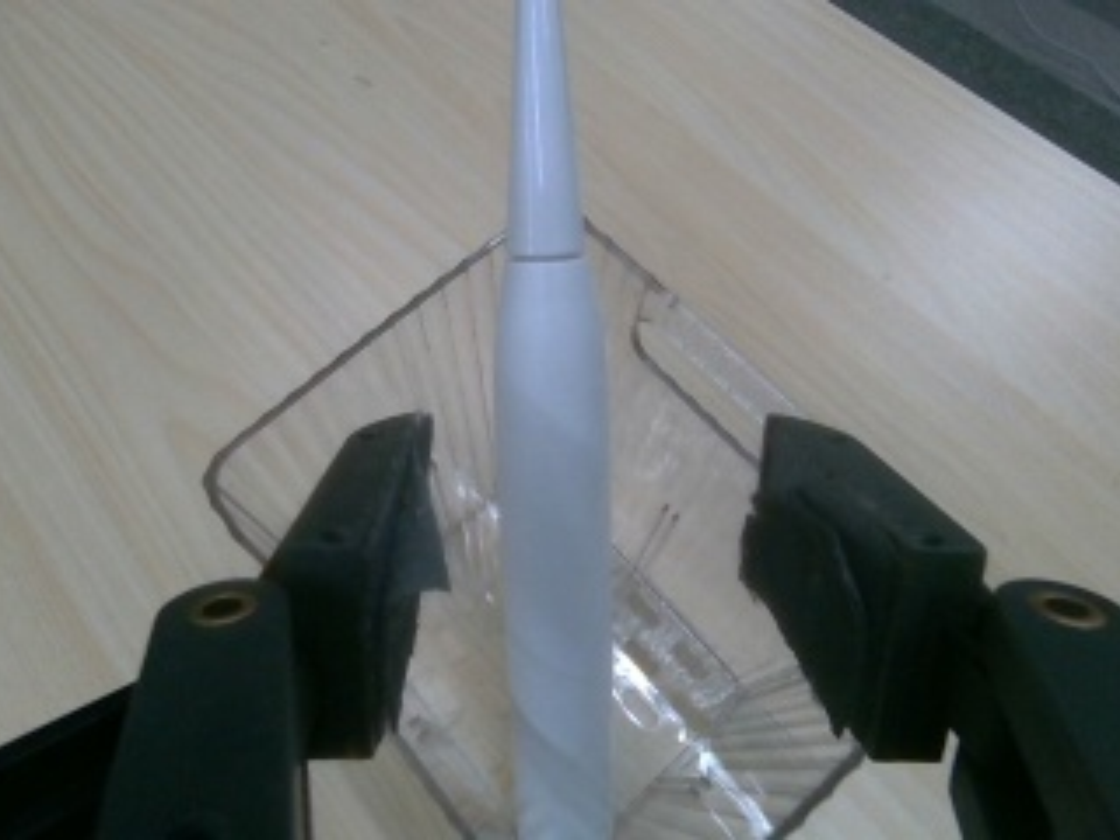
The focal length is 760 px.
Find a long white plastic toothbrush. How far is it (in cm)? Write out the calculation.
Position in the image: (554, 509)
Opposite edges: (500, 421), (608, 418)
Span in the image = sqrt((608 - 500)^2 + (421 - 418)^2) = 108 px
Real span ≈ 2.1 cm
Distance from the camera = focal length * real span / span in the image = 760 * 2.1 / 108 = 14.8 cm
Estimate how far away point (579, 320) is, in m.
0.145
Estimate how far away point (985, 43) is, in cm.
127.8
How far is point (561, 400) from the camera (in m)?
0.144
